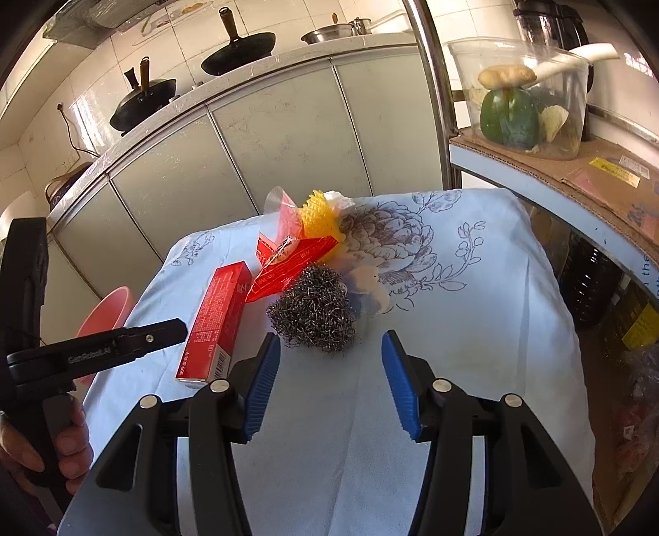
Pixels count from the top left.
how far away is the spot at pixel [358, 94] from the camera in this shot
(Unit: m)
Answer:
0.663 meters
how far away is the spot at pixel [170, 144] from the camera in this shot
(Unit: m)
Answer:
0.574 meters
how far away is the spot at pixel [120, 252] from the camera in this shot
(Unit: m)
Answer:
0.682 meters
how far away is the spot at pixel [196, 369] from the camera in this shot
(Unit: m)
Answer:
0.172 meters
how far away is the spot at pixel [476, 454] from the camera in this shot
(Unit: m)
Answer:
0.095 meters
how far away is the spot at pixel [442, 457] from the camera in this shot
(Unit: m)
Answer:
0.046 meters
